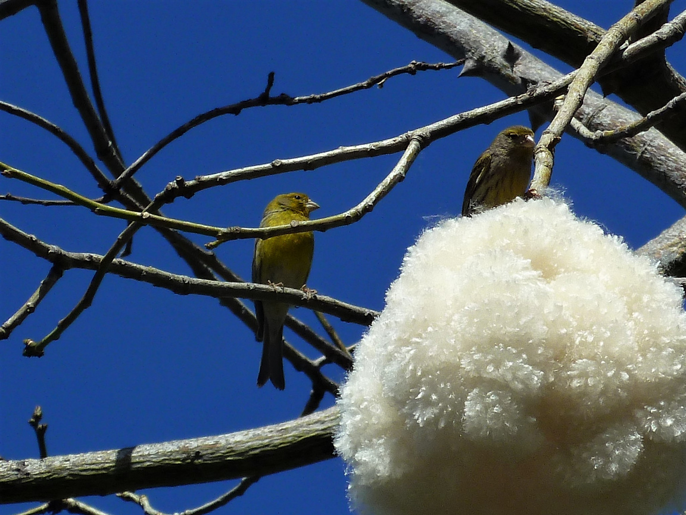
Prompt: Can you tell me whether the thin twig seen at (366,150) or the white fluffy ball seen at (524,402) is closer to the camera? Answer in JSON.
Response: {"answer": "white fluffy ball"}

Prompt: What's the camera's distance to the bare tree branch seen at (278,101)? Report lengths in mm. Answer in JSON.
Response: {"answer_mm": 896}

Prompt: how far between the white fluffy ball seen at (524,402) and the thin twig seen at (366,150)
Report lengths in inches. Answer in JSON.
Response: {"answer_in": 7.3}

